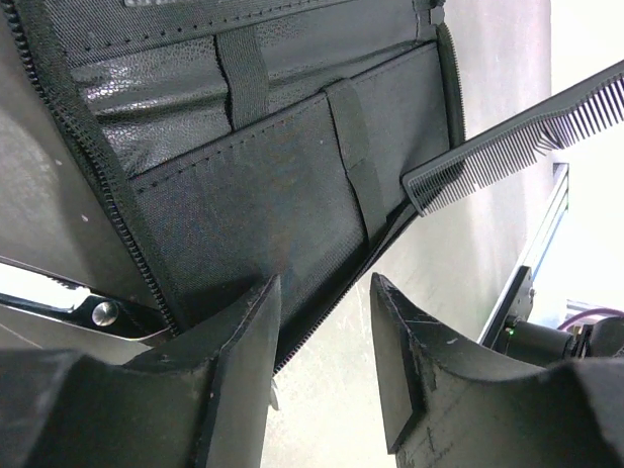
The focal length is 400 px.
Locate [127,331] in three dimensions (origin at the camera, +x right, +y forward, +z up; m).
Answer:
(-0.059, 0.127, -0.031)

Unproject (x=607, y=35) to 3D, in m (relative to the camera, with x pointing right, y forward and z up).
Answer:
(0.338, 0.441, 0.227)

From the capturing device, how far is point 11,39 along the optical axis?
0.096m

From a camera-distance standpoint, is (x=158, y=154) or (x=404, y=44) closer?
(x=158, y=154)

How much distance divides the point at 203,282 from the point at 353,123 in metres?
0.101

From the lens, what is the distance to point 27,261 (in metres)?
0.105

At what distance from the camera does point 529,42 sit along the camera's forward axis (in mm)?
373

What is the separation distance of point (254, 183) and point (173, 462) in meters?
0.103

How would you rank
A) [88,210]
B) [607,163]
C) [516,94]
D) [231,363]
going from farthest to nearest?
[607,163]
[516,94]
[88,210]
[231,363]

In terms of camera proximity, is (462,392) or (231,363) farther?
(231,363)

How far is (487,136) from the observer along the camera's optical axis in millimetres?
206

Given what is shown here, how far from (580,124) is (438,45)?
0.091m

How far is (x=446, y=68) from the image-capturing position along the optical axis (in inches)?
9.43

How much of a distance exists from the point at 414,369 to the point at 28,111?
0.111m

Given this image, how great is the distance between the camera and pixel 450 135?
256mm

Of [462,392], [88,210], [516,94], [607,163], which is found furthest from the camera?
[607,163]

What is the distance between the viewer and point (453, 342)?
8.4 centimetres

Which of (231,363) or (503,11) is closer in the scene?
(231,363)

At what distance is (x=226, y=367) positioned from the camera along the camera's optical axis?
0.246ft

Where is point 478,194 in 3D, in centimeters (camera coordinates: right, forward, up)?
(14.1, 33.1, 3.3)

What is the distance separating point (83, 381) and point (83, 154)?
0.266 feet

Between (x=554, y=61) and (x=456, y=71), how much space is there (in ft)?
0.983

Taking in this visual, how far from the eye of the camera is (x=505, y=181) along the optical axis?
37.8cm
